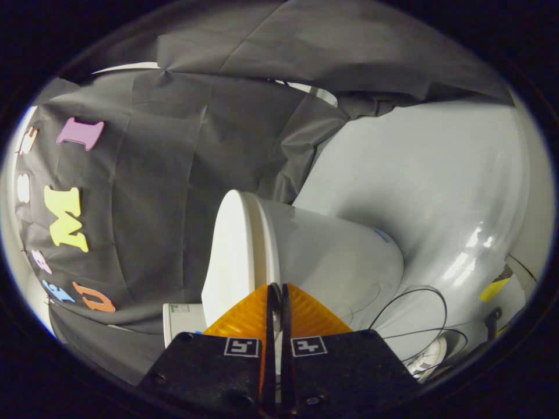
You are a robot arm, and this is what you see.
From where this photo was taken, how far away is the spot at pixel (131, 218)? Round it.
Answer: 0.72 m
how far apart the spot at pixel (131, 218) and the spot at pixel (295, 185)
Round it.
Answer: 0.91 m
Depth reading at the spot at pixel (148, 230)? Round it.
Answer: 0.79 m
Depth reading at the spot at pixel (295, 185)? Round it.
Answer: 1.03 m
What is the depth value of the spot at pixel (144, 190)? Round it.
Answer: 0.73 m
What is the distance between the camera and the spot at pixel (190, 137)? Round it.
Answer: 0.76 m
